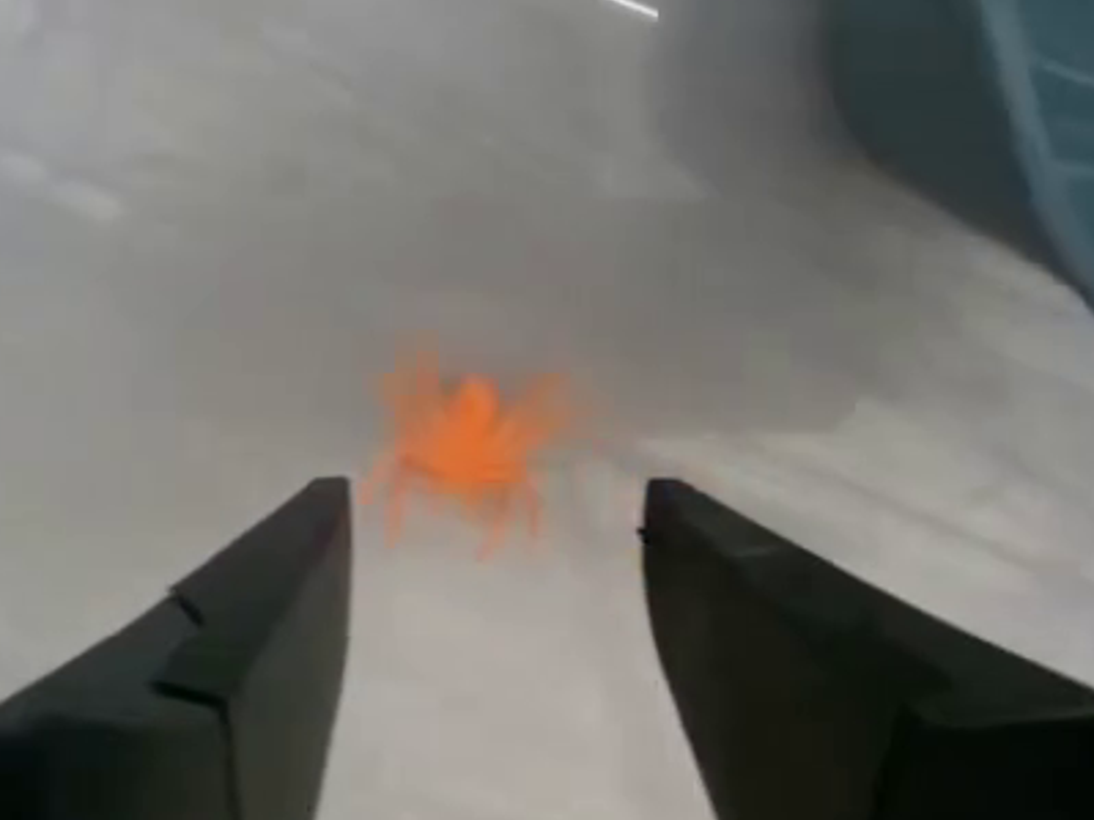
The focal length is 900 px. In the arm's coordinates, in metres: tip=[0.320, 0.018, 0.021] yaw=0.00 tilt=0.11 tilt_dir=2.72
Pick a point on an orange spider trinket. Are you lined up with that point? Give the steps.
Orange spider trinket: pixel (464, 442)
Spot straight below the gripper: (521, 442)
Error right in the picture ≈ -0.009 m
Error up in the picture ≈ 0.000 m
Picture right, in the arm's axes = (cos(yaw), sin(yaw)) = (cos(0.00), sin(0.00)) = (1.000, 0.000)
Picture up, in the arm's axes = (-sin(yaw), cos(yaw)) = (0.000, 1.000)
Move = error right · picture right + error up · picture up = -0.009 · (1.000, 0.000) + 0.000 · (0.000, 1.000) = (-0.009, 0.000) m
Target = tip + move = (0.320, 0.018) + (-0.009, 0.000) = (0.311, 0.018) m
Distance to move = √((-0.009)² + 0.000²) = 0.009 m
Lined up (within 0.02 m)? 0.009 < 0.02, so yes
